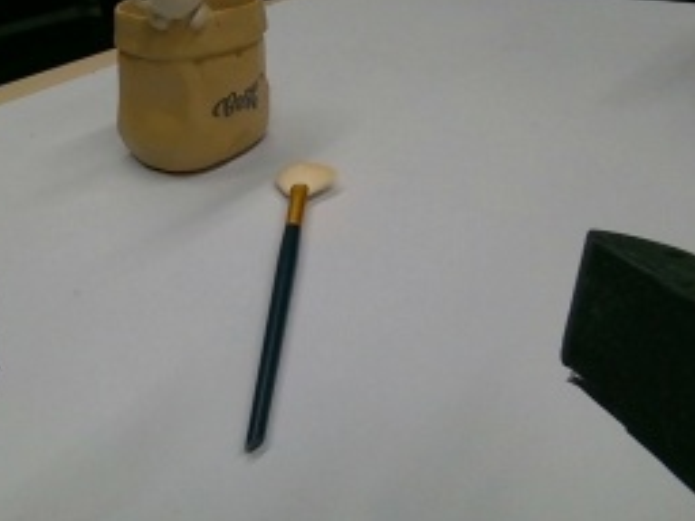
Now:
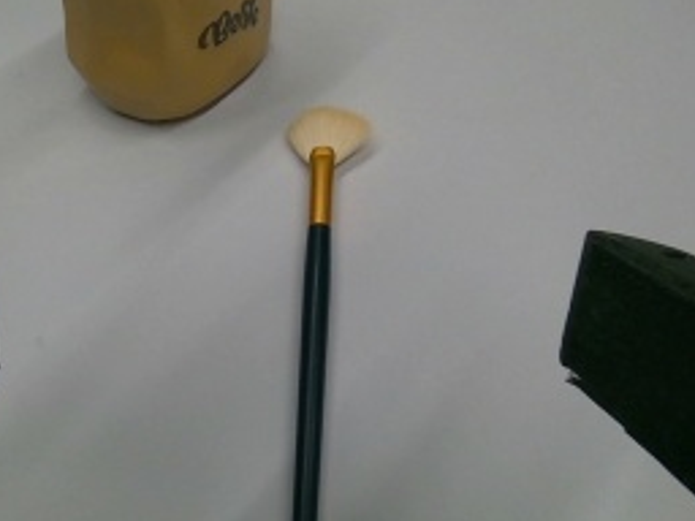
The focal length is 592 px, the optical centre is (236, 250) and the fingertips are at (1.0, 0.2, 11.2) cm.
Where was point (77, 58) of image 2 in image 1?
[124, 124]
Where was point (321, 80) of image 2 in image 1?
[304, 151]
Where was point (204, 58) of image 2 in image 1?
[216, 123]
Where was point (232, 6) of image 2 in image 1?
[238, 90]
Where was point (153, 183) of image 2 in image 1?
[165, 212]
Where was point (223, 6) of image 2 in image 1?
[232, 88]
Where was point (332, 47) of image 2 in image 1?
[314, 134]
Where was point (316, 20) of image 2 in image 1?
[303, 119]
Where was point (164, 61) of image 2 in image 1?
[186, 120]
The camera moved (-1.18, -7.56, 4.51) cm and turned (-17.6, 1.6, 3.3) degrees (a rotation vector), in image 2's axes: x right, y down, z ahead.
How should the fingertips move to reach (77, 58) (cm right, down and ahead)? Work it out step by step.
In image 1: (124, 124)
Lens distortion: small
With the camera's turn undone = (124, 124) rotated by (17.6, -1.6, -3.3) degrees = (78, -79)
Parallax in y = -79 - 58 = -137 px
Pixels from centre = -79 - 250 = -329 px
Depth = (focal length * move down - pixels from centre * move ahead) / parallax = (592 * (-7.56) - (-329) * 4.51) / (-137) = (-4475.52 - (-1483.79)) / (-137) = -2991.73 / (-137) = 21.8 cm
Right of the camera = (x - centre x) * depth / focal length = (77 - 236) * 21.8 / 592 = -5.9 cm
Down from the camera = (y - centre y) * depth / focal length = (58 - 250) * 21.8 / 592 = -7.1 cm
Offset = (right, down, depth) - fingertips = (-5.9, -7.1, 21.8) - (1.0, 0.2, 11.2) = (-6.9, -7.3, 10.6) cm
Between the fingers? no
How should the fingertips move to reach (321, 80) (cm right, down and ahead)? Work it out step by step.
In image 1: (304, 151)
Lens distortion: small
With the camera's turn undone = (304, 151) rotated by (17.6, -1.6, -3.3) degrees = (282, -56)
Parallax in y = -56 - 80 = -136 px
Pixels from centre = -56 - 250 = -306 px
Depth = (focal length * move down - pixels from centre * move ahead) / parallax = (592 * (-7.56) - (-306) * 4.51) / (-136) = (-4475.52 - (-1380.06)) / (-136) = -3095.46 / (-136) = 22.8 cm
Right of the camera = (x - centre x) * depth / focal length = (321 - 236) * 22.8 / 592 = 3.3 cm
Down from the camera = (y - centre y) * depth / focal length = (80 - 250) * 22.8 / 592 = -6.5 cm
Offset = (right, down, depth) - fingertips = (3.3, -6.5, 22.8) - (1.0, 0.2, 11.2) = (2.3, -6.7, 11.6) cm
Between the fingers? no
